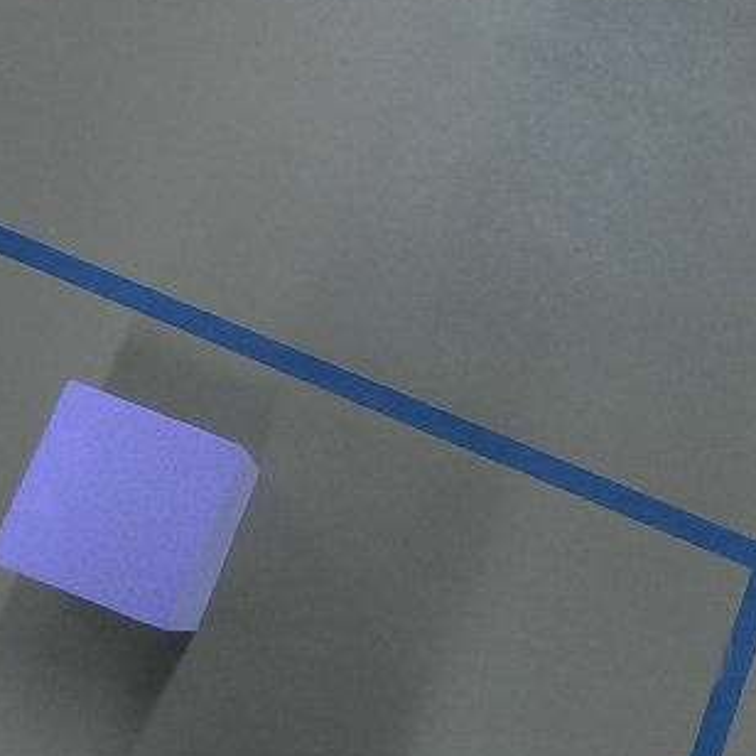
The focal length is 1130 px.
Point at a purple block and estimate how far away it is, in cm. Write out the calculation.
Location: (131, 501)
Edge pixels: (90, 598), (162, 416)
Size in pixels = √((162 - 90)² + (598 - 416)²) = 196 px
Actual size ≈ 5.9 cm
Distance = focal length · actual size / size in pixels = 1130 · 5.9 / 196 = 34.0 cm
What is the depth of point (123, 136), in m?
0.45
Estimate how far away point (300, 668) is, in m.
0.40
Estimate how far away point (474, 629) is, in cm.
40.0
